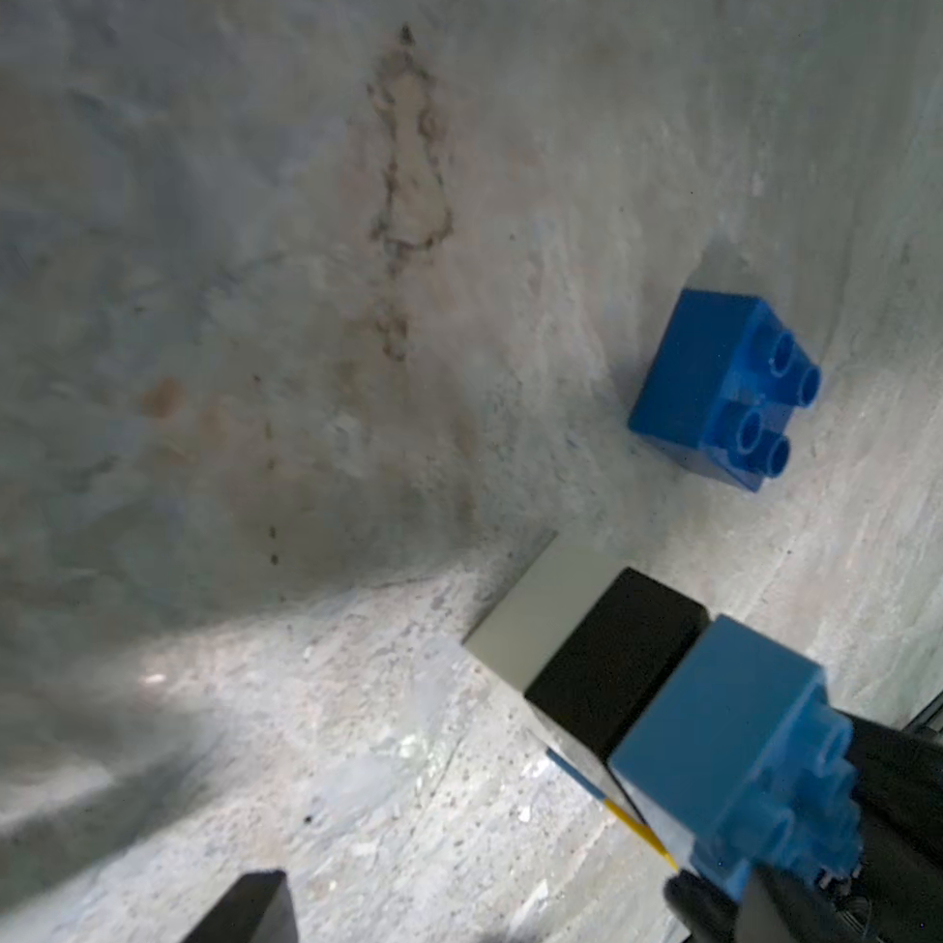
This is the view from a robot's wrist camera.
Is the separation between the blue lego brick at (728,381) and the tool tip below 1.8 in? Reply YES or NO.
NO

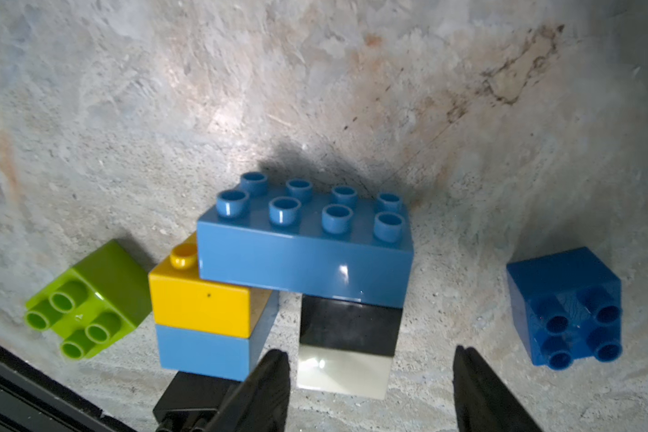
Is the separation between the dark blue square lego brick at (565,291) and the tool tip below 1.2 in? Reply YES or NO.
NO

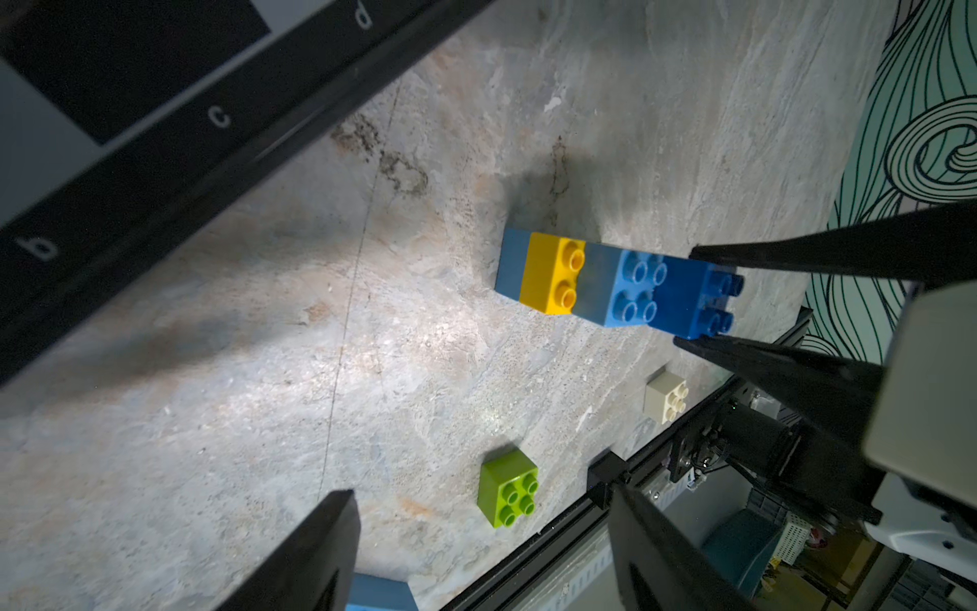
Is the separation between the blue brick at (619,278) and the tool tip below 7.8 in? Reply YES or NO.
YES

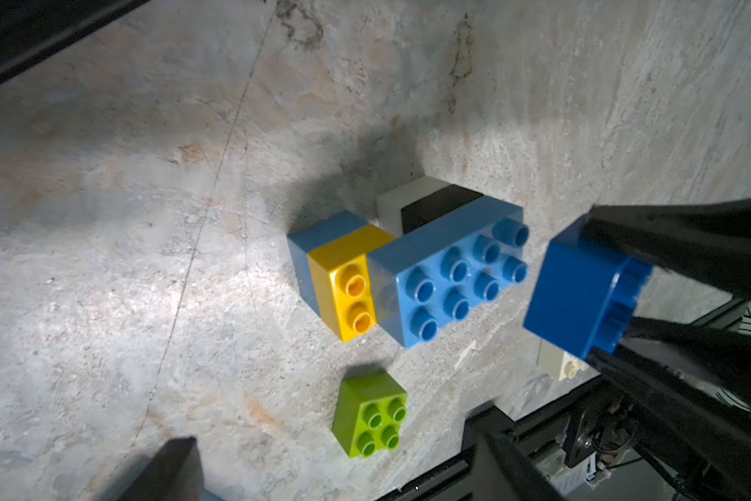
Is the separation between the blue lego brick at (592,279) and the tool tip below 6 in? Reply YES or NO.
YES

